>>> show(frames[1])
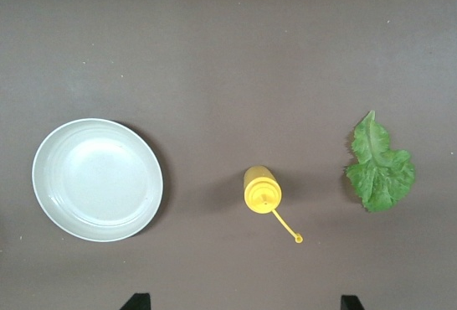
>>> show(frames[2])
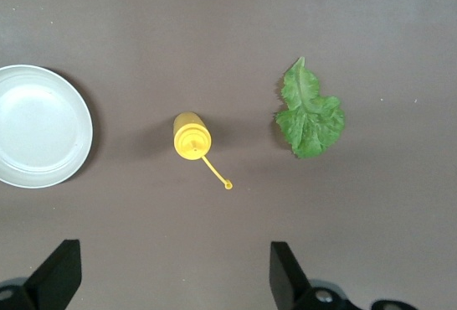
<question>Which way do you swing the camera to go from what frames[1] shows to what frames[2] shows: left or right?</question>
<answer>right</answer>
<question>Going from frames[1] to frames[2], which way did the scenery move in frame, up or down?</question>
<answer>up</answer>
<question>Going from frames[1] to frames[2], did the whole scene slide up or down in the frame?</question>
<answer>up</answer>
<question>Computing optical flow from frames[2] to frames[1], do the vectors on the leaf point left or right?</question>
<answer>right</answer>
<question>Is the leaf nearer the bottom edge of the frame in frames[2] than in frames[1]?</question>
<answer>no</answer>
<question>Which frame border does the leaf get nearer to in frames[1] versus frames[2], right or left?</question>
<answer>right</answer>
